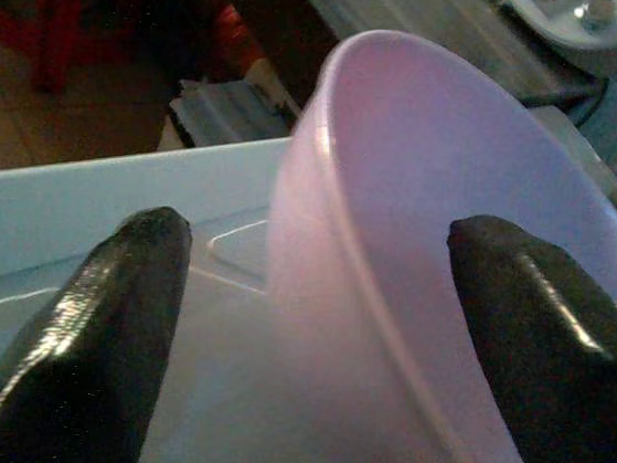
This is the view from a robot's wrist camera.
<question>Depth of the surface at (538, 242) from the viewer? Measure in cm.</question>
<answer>Roughly 7.8 centimeters</answer>
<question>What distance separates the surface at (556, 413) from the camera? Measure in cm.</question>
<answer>Roughly 6.4 centimeters</answer>
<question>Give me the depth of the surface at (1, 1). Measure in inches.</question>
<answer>Roughly 37.8 inches</answer>
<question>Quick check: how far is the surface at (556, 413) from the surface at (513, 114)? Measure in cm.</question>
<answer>Roughly 14.9 centimeters</answer>
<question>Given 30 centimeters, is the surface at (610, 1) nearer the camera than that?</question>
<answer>No</answer>
